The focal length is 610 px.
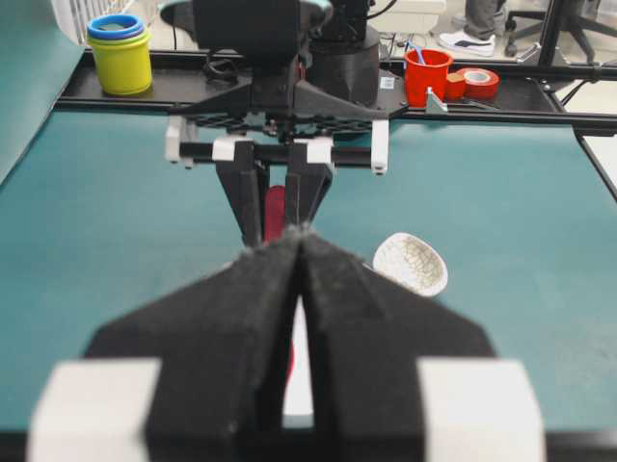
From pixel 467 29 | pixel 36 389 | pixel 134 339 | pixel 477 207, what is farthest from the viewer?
pixel 467 29

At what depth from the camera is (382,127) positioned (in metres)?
0.355

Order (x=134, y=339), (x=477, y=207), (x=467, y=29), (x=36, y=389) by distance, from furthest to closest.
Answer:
1. (x=467, y=29)
2. (x=477, y=207)
3. (x=36, y=389)
4. (x=134, y=339)

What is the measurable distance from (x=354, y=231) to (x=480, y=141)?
24.5 centimetres

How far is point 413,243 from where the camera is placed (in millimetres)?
545

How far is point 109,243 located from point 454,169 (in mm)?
375

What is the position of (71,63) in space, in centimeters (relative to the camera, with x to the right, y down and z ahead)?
(-31.1, -22.6, 84.3)

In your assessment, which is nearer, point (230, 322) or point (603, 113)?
point (230, 322)

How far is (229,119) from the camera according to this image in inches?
14.25

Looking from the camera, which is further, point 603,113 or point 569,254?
point 603,113

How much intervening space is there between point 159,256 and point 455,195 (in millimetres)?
309

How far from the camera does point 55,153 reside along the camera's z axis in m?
0.695

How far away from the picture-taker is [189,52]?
91.2cm

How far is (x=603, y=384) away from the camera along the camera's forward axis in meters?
0.450

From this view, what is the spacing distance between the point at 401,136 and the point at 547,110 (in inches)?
8.66

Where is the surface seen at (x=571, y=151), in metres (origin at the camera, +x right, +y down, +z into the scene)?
(0.322, -0.089, 0.719)

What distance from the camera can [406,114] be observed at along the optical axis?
77.4 cm

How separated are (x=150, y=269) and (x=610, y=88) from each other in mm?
768

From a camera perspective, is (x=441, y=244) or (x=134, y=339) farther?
(x=441, y=244)

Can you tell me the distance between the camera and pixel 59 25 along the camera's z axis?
81.5cm

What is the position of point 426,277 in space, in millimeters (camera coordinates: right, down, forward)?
(111, 44, 526)

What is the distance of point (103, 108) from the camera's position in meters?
0.780
